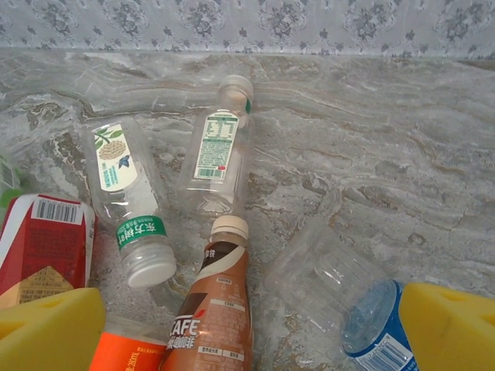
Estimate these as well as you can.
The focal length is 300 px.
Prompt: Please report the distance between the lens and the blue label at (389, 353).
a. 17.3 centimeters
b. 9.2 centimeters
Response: a. 17.3 centimeters

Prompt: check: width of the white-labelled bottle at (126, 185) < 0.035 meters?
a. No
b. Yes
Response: a. No

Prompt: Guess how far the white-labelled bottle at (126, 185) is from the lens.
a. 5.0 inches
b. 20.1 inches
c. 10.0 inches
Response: c. 10.0 inches

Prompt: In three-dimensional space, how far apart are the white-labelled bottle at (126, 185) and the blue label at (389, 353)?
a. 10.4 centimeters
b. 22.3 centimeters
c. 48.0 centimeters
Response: b. 22.3 centimeters

